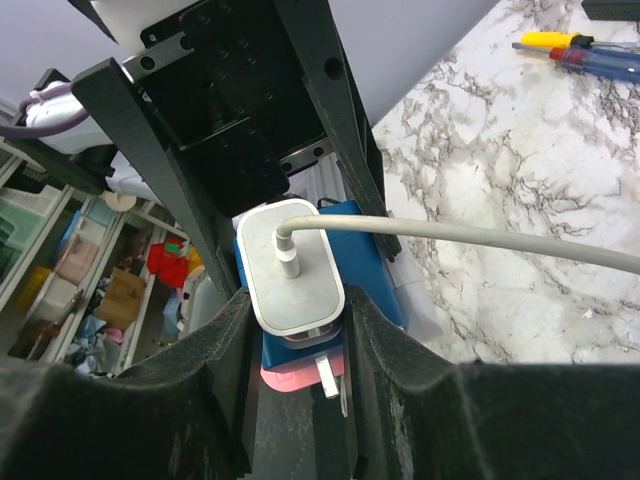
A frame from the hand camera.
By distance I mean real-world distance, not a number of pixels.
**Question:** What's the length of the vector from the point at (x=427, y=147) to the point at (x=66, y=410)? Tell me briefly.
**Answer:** ~57.5 cm

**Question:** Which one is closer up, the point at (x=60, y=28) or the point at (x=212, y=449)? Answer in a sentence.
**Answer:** I'd say the point at (x=212, y=449).

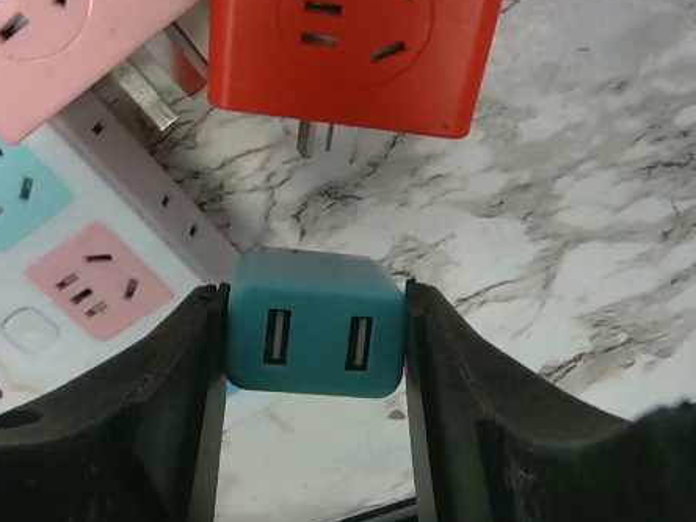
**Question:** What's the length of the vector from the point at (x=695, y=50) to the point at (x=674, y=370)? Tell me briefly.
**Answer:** ~13.6 cm

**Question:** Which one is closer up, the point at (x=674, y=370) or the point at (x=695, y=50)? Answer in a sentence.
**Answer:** I'd say the point at (x=695, y=50).

